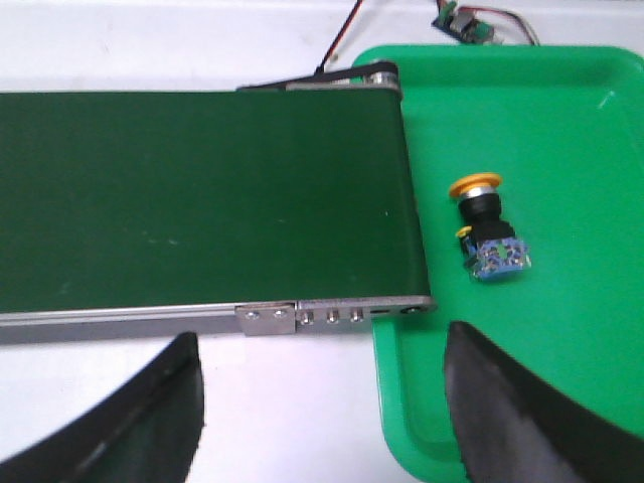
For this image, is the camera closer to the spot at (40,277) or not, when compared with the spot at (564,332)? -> yes
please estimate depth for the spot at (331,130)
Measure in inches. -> 12.4 in
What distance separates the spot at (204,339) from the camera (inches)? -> 12.9 in
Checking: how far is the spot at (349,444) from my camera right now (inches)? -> 12.0 in
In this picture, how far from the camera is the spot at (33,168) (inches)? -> 11.5 in
